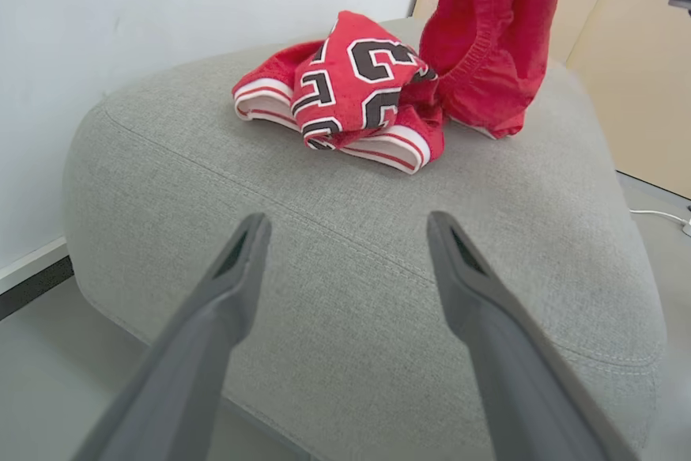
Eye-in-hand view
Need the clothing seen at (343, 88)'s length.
around 15.6 cm
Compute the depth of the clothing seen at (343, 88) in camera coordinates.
26.3 cm, roughly.
